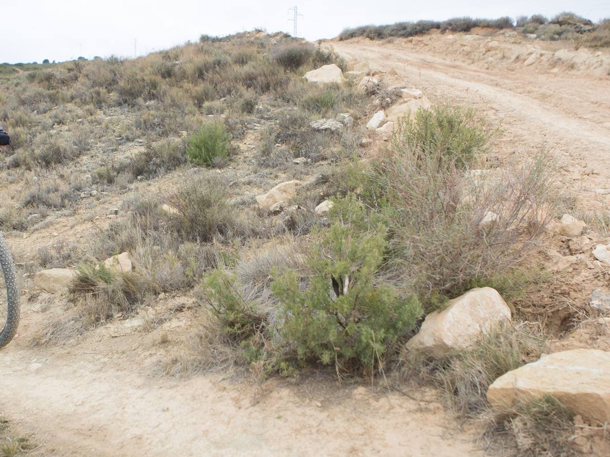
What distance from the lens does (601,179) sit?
5.50m

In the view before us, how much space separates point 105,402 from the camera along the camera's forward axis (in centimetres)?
296

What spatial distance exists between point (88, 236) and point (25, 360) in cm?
253

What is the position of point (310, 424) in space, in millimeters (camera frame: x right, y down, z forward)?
(25, 1020, 2642)

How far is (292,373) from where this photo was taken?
300 centimetres

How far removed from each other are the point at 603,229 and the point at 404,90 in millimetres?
6007

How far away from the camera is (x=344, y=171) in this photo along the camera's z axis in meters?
5.80

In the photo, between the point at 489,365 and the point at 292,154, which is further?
the point at 292,154

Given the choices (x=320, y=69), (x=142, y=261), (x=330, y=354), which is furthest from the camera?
(x=320, y=69)

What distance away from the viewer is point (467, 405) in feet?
8.68

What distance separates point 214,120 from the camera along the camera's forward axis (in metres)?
9.95

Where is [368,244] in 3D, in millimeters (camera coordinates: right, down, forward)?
(372, 97, 3049)

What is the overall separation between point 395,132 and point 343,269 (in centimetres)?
328

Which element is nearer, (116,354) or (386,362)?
(386,362)

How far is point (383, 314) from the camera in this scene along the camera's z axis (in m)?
2.97

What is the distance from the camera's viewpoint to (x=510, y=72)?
14.5 meters

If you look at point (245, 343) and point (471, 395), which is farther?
point (245, 343)

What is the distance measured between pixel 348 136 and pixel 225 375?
5201mm

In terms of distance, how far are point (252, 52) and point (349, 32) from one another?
547 inches

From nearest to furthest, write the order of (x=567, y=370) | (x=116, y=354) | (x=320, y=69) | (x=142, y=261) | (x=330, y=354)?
(x=567, y=370) → (x=330, y=354) → (x=116, y=354) → (x=142, y=261) → (x=320, y=69)

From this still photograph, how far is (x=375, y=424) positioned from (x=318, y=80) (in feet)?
33.2

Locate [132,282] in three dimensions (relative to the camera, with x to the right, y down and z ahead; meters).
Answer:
(-1.53, 0.47, 4.33)

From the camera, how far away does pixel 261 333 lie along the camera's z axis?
11.0 feet
